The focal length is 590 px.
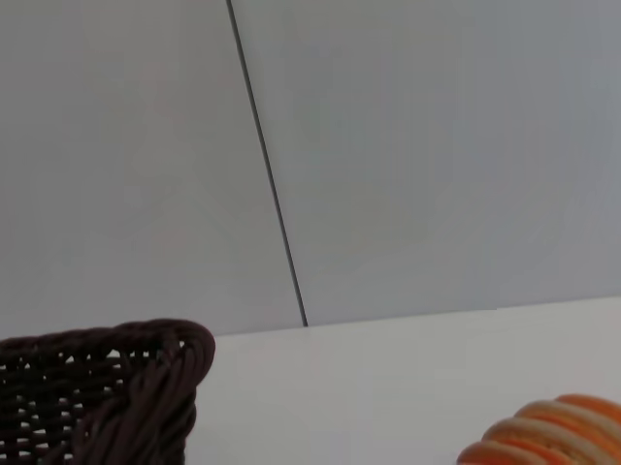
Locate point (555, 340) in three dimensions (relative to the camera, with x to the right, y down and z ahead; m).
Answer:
(0.188, 0.084, 0.468)

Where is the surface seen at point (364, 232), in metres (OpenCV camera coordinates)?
(0.041, -0.002, 0.508)

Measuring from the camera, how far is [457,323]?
517 mm

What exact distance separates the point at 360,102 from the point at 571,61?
15.4cm

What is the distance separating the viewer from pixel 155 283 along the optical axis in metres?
0.562

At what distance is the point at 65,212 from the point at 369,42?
0.315m

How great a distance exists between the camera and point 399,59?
0.442 metres

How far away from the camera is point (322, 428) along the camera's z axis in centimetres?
41.2

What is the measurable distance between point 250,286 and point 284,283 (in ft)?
0.108

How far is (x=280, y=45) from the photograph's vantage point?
44.7 centimetres

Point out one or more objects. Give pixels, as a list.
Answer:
- bread [553, 436]

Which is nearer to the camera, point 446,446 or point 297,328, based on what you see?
point 446,446

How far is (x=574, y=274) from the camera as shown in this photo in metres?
0.502

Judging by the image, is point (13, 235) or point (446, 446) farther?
point (13, 235)

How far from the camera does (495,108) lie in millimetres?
449

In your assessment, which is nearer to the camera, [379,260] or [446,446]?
[446,446]

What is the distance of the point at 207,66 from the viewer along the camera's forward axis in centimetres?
46.1

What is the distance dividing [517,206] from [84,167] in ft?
1.216
